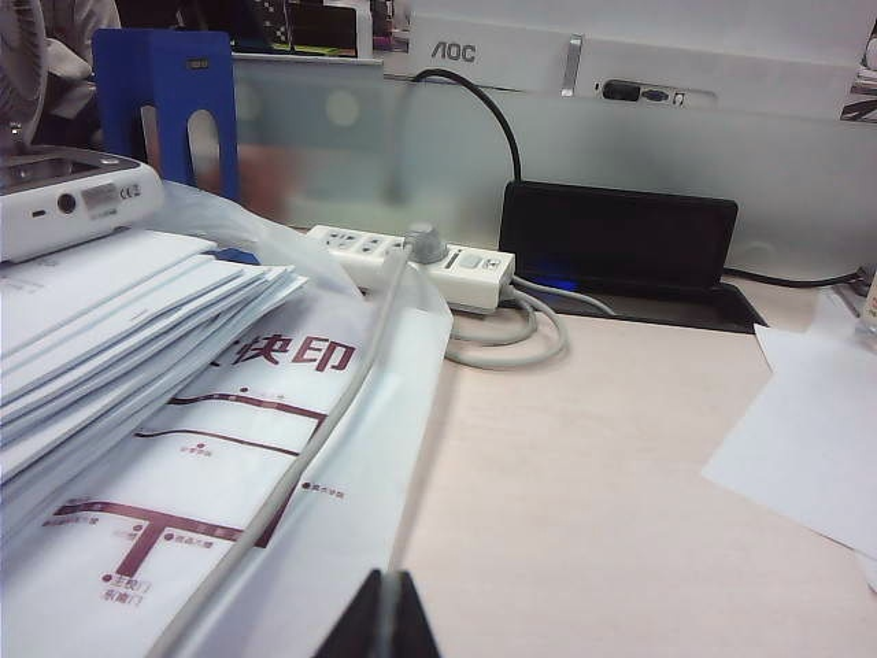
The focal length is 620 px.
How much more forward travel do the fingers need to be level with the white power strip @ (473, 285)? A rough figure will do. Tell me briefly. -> 404 millimetres from the fingertips.
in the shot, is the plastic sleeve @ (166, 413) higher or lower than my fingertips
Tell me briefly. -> The plastic sleeve @ (166, 413) is higher in the shot.
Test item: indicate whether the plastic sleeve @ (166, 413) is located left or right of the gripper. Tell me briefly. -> Left, that's it.
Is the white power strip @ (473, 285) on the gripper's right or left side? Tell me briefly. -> Right!
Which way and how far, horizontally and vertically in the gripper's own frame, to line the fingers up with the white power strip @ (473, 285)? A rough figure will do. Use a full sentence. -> Move the gripper 25 millimetres to the right and 138 millimetres down.
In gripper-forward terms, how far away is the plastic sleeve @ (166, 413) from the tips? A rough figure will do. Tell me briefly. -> 211 millimetres ahead.
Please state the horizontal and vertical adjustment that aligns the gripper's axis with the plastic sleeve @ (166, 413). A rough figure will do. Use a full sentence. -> It's 148 millimetres to the left and 126 millimetres down in the gripper's frame.
